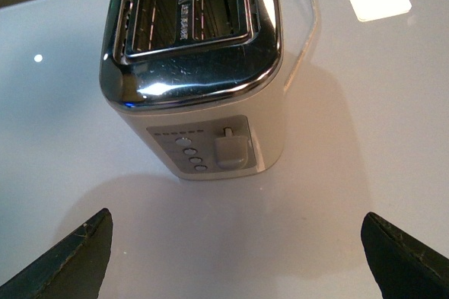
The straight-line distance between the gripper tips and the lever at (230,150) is 6.1 inches.
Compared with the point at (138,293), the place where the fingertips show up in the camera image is higher.
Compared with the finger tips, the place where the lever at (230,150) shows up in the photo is higher.
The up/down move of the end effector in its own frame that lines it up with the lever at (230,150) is 2.2 inches down.
